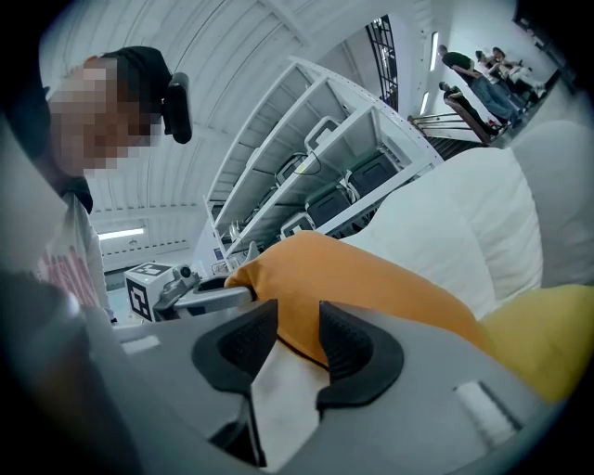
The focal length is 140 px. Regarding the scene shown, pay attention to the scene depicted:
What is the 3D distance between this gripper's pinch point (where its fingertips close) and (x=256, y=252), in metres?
0.801

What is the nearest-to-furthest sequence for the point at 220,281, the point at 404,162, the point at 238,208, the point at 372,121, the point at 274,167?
the point at 220,281
the point at 372,121
the point at 404,162
the point at 274,167
the point at 238,208

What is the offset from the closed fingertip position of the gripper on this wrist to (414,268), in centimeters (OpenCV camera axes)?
(24.5, 2.1, 12.3)

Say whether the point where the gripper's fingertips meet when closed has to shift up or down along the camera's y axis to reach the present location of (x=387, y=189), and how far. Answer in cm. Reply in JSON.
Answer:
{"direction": "up", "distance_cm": 26.1}

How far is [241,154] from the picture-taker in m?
1.409

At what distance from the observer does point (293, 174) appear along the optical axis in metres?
0.875

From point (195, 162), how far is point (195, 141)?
44.8cm

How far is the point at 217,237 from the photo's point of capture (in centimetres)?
162.9

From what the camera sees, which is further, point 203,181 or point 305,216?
point 203,181

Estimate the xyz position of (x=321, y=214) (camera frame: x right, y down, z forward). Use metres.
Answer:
(0.161, -0.113, 0.888)

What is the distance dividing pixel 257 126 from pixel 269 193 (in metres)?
0.739

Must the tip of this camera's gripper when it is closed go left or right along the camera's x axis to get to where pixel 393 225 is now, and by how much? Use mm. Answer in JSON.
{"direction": "right", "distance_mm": 254}

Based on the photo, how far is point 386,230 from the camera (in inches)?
12.65

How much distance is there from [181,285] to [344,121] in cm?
94.7

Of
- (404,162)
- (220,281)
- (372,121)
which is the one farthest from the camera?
(404,162)

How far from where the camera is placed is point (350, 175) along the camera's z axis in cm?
73.4

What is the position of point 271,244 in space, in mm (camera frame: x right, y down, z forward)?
(-241, 117, 1323)

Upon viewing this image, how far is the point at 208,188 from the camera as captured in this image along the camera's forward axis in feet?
9.189

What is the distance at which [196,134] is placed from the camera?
1521mm

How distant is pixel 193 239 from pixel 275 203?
4350mm

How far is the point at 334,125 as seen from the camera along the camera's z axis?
76.0cm

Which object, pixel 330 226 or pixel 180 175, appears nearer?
pixel 330 226

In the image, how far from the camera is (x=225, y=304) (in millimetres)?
140

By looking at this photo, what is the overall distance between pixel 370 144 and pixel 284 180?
0.785 meters

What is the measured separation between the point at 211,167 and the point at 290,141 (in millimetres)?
2123

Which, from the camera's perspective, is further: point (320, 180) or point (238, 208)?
point (238, 208)

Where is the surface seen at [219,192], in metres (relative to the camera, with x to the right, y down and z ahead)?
(-1.052, -0.543, 1.735)
